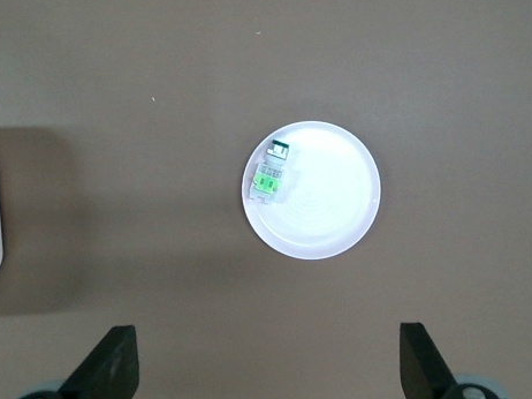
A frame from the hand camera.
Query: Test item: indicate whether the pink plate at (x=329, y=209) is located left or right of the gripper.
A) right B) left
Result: A
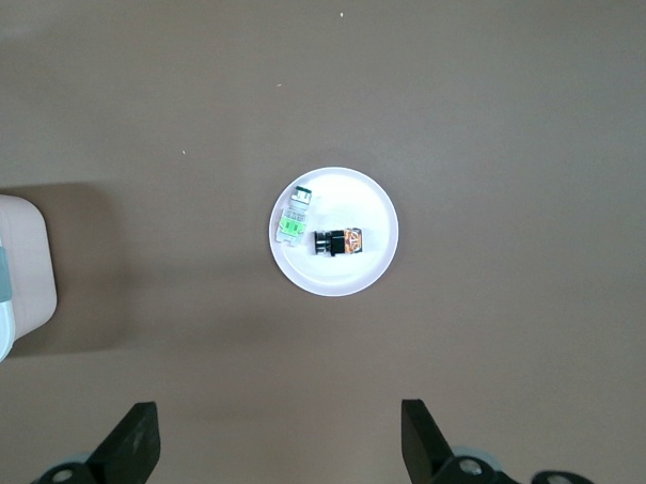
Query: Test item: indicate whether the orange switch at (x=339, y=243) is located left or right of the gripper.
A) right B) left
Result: A
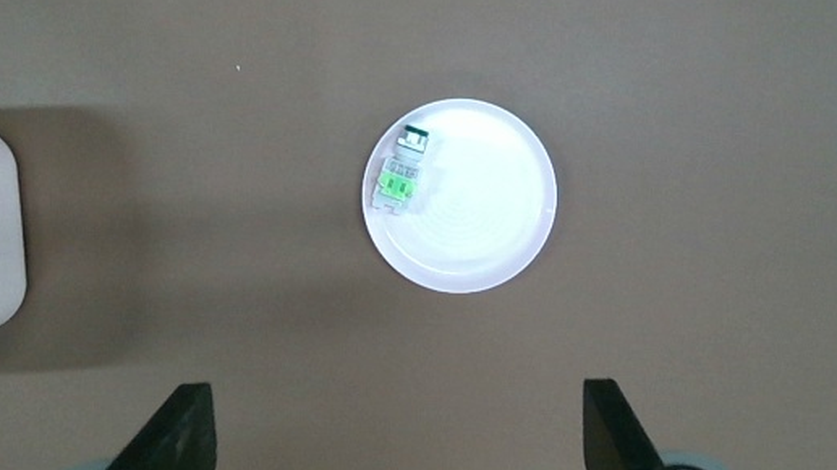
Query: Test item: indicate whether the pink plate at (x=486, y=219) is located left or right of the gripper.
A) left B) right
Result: B
